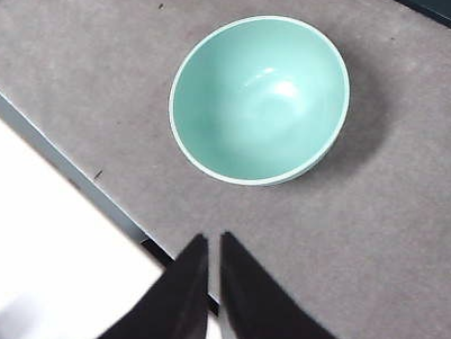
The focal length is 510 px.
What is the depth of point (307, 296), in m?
0.33
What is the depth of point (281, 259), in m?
0.34
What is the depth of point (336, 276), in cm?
33.0
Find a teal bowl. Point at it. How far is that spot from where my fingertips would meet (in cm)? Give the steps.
Where the fingertips would meet: at (215, 249), depth ≈ 12.3 cm
Teal bowl: at (261, 92), depth ≈ 38.3 cm
Ahead = object depth - fingertip depth = 38.3 - 12.3 = 26.0 cm
Right of the fingertips ≈ 3.7 cm
Down from the fingertips ≈ -5.6 cm
Straight-line distance = √(ahead² + right² + down²) = √(26.0² + 3.7² + (-5.6)²) = 26.9 cm
